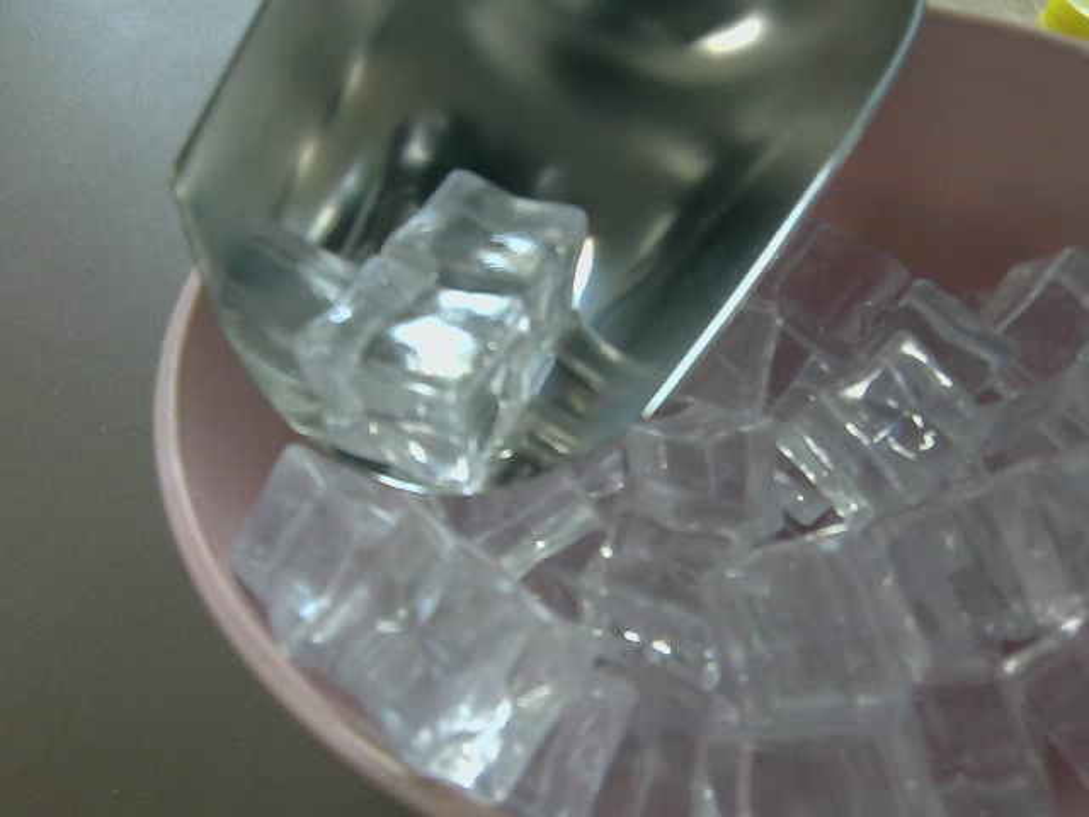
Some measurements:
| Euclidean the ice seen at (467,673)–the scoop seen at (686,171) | 11.8 cm |
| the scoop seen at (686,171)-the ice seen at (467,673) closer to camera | the ice |
